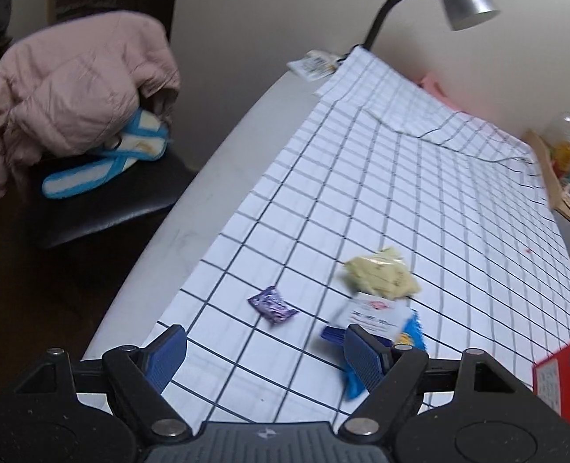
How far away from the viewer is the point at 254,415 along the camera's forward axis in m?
0.23

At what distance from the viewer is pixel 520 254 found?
19.45 inches

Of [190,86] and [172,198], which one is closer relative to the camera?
[172,198]

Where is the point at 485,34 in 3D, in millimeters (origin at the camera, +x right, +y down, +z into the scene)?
(618, -609, 730)

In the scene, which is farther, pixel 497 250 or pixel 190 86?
pixel 190 86

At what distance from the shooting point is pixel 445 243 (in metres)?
0.44

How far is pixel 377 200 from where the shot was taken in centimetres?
45.0

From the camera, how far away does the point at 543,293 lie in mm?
447

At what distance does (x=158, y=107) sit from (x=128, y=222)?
43.6 centimetres

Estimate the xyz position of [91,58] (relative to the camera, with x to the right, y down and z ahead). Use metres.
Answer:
(-0.466, -0.437, 0.624)

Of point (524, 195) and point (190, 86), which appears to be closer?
point (524, 195)

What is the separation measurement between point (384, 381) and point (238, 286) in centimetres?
23.3

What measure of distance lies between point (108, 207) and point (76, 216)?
0.08 m

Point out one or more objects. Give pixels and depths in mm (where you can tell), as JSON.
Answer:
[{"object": "purple candy", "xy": [273, 306], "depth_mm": 284}, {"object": "white pack", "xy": [374, 317], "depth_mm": 272}, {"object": "red box", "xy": [564, 380]}, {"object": "pink jacket", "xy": [80, 86], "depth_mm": 596}]

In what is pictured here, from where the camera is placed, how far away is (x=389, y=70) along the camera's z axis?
2.509ft

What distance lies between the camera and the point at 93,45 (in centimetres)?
63.4

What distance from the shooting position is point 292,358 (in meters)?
0.27

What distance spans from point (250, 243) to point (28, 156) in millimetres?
723
